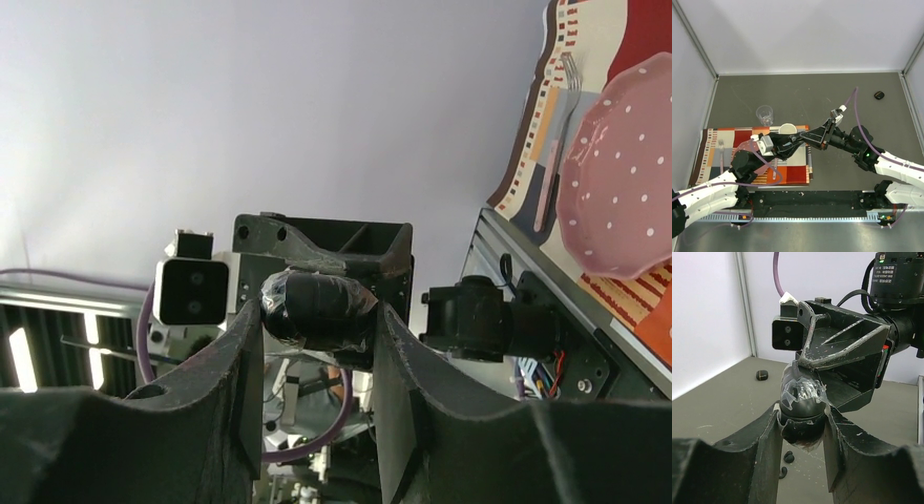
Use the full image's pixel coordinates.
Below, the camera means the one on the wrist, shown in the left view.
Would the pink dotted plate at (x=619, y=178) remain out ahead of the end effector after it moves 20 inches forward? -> No
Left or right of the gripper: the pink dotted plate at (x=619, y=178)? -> Right
